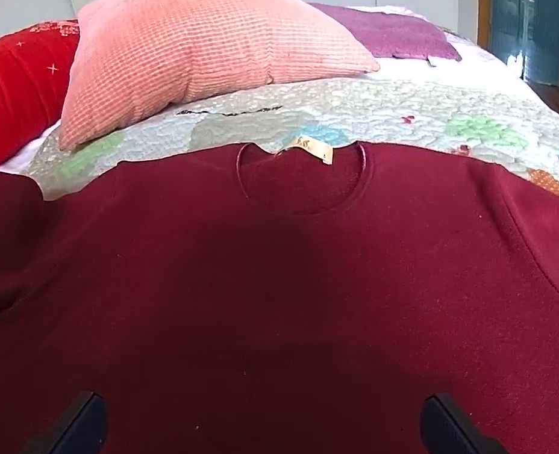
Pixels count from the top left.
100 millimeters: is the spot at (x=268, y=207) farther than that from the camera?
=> yes
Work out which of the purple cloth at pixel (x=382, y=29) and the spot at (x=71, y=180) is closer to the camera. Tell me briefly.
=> Should be the spot at (x=71, y=180).
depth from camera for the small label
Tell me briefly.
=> It's roughly 289 millimeters from the lens.
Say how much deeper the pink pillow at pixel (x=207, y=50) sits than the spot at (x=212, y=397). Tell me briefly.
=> The pink pillow at pixel (x=207, y=50) is 257 millimeters farther back.
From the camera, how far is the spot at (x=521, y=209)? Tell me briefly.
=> 212 millimeters or so.
